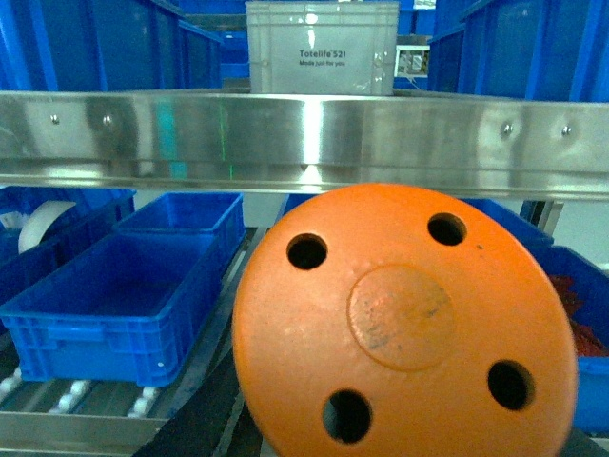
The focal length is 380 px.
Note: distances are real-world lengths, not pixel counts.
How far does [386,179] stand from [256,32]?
0.73 meters

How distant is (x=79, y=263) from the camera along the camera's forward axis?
92.0cm

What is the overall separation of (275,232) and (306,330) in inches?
0.92

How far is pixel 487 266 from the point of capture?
0.08 metres

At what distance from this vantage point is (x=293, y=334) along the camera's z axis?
0.08 m

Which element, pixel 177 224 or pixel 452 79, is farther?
pixel 177 224

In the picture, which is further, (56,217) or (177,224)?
(177,224)

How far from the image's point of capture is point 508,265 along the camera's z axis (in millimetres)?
82

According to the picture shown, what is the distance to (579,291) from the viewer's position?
956mm

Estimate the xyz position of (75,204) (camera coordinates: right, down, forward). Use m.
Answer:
(-0.662, -0.094, 1.066)

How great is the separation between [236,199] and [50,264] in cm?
58.6

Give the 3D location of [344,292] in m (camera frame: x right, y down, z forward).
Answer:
(0.007, 0.012, 0.081)

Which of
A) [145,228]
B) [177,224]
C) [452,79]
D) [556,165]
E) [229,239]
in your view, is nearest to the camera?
[556,165]

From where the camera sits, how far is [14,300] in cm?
72.8

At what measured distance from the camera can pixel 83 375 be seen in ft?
2.45

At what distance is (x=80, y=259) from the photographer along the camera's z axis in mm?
925

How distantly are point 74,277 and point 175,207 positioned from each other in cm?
62.9
